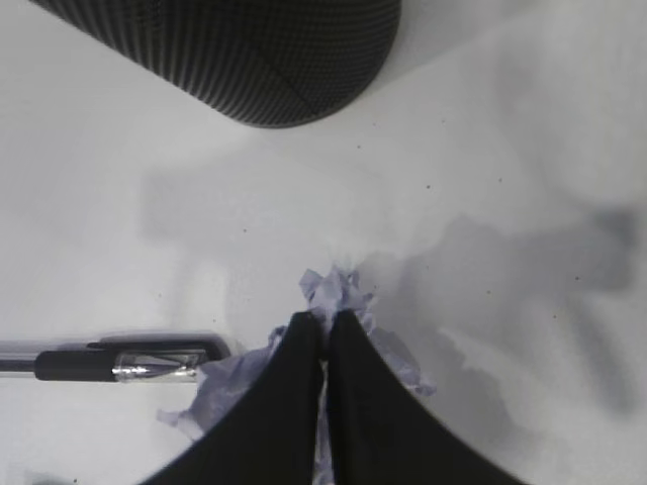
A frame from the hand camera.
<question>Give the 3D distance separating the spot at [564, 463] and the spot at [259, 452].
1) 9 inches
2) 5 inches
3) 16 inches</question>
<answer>2</answer>
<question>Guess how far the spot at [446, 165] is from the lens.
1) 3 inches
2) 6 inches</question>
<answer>2</answer>
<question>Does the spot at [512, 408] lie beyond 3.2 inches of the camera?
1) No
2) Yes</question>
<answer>2</answer>
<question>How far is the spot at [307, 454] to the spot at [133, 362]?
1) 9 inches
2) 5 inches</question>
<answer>2</answer>
